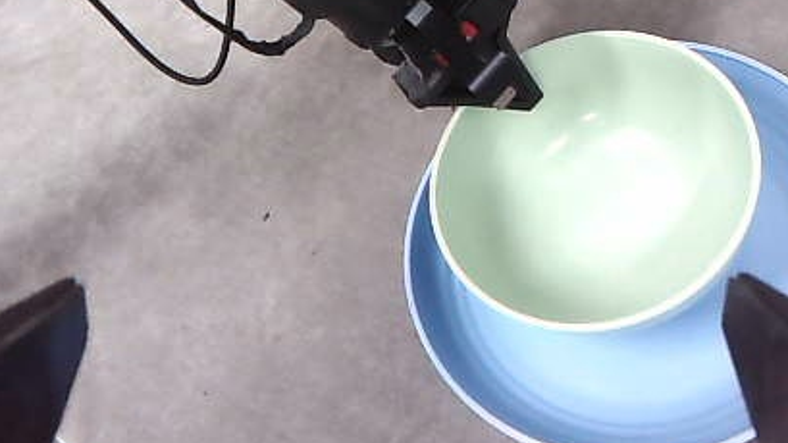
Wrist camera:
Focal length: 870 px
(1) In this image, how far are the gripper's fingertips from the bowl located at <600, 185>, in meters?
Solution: ~0.298m
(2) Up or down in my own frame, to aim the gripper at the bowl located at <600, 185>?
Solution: down
